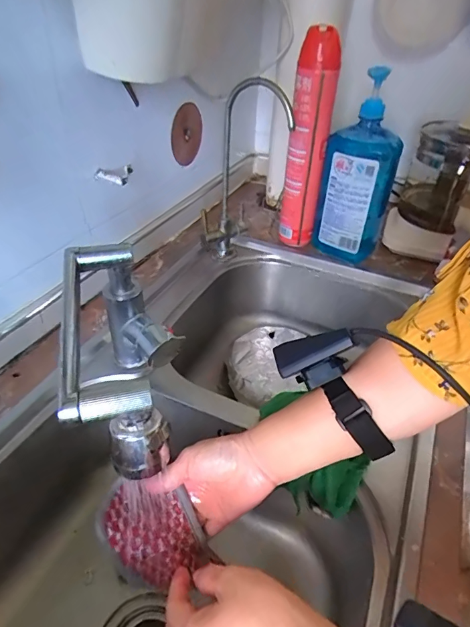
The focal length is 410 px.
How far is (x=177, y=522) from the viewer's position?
0.383 m

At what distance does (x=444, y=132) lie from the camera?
688 mm

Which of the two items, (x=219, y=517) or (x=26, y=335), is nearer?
(x=219, y=517)

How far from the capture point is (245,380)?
2.164 feet

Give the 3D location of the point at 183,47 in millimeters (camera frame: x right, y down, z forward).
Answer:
(-61, -318, 496)

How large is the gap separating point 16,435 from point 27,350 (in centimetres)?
12.3

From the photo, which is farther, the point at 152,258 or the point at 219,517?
the point at 152,258

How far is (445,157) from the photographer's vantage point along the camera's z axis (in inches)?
27.09

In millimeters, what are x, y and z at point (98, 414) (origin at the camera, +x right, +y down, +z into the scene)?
(-105, 78, 320)

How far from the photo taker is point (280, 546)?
1.674 feet

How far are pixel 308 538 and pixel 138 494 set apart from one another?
0.244 meters

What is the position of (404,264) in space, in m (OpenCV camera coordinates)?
(0.301, -0.088, 0.739)

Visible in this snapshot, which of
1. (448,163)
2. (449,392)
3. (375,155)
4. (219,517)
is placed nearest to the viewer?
(449,392)

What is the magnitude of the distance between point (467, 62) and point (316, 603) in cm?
91.7

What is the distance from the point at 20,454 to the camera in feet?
1.474

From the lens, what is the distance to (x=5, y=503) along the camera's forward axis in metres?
0.448

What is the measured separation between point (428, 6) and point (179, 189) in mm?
540

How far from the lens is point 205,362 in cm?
72.2

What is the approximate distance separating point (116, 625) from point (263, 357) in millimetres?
405

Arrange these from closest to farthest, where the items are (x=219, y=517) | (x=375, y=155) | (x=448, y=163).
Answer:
(x=219, y=517)
(x=375, y=155)
(x=448, y=163)

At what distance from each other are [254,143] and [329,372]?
81.8cm

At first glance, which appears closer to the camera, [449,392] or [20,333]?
[449,392]

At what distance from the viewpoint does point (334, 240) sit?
2.376ft
